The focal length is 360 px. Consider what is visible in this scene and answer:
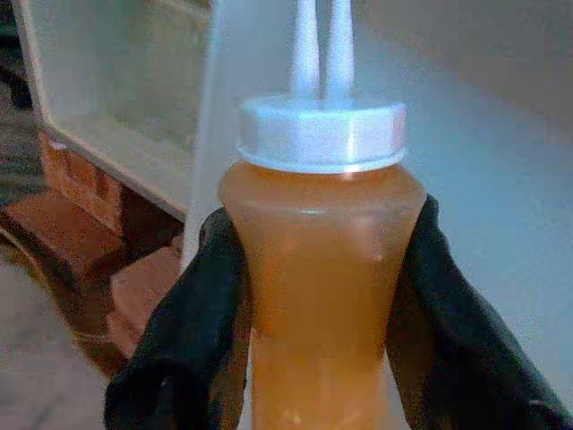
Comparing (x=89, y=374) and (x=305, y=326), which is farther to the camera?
(x=89, y=374)

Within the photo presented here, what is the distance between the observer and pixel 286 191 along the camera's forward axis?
6.4cm

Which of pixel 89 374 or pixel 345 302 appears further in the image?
pixel 89 374

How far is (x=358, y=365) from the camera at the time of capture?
3.10 inches

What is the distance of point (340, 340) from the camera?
0.244ft

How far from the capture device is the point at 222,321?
5.8 centimetres

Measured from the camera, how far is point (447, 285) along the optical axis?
61mm

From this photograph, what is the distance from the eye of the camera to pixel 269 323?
0.249 ft

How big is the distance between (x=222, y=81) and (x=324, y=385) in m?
0.162

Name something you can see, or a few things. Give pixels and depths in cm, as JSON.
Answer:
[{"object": "squeeze bottle", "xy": [322, 288], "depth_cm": 6.8}]

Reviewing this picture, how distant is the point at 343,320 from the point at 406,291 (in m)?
0.014

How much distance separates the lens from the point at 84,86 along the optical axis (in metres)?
0.558

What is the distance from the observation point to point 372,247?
6.5 cm

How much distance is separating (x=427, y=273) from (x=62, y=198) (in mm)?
755

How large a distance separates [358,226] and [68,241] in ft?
2.189

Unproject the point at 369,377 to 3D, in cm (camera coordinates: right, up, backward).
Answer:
(1.8, -3.7, -8.1)

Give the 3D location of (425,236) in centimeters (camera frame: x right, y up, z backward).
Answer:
(2.7, -0.5, -6.9)

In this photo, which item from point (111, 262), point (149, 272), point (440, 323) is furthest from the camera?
point (111, 262)
